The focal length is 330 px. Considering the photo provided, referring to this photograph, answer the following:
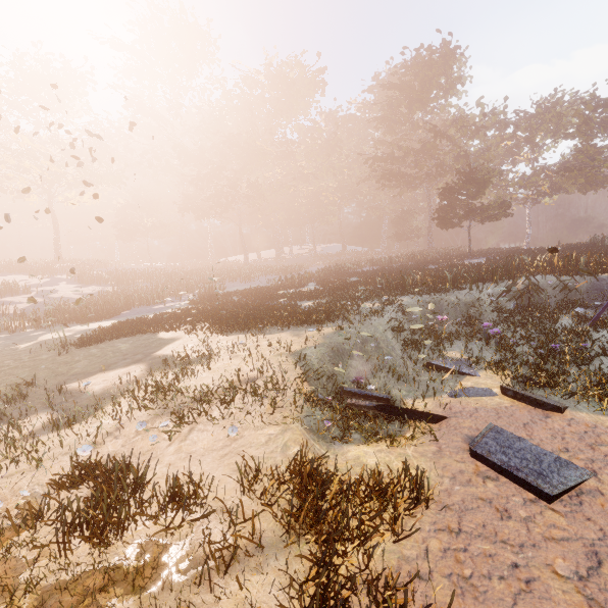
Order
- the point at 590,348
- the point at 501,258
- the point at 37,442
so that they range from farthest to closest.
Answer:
the point at 501,258 → the point at 590,348 → the point at 37,442

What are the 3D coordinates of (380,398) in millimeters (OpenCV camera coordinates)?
(1641, 2040, 7131)

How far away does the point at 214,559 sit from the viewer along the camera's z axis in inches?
142

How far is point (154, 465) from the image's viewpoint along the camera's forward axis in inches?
247

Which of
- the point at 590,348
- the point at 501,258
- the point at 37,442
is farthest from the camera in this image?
the point at 501,258

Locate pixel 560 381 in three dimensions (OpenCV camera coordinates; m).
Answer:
(5.65, 1.69, 7.27)

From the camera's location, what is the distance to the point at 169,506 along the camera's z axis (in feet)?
16.1

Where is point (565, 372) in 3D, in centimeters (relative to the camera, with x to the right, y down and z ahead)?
(615, 162, 775)

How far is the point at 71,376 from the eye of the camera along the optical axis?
1090 cm

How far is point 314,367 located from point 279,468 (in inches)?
137

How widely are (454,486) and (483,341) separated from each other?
24.6ft

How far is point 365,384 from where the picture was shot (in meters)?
8.54

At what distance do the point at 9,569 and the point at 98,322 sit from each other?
1907cm

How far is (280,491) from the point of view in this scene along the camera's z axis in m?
4.91

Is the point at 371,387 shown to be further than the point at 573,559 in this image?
Yes

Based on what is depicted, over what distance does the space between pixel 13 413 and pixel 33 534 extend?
5832 mm

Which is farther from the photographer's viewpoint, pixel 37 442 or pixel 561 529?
pixel 37 442

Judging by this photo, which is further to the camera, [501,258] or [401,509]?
[501,258]

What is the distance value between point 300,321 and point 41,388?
27.9ft

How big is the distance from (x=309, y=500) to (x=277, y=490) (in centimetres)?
97

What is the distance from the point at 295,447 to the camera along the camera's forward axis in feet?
19.6

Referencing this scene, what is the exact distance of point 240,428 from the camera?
6.71 m

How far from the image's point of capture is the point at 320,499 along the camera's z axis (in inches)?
179
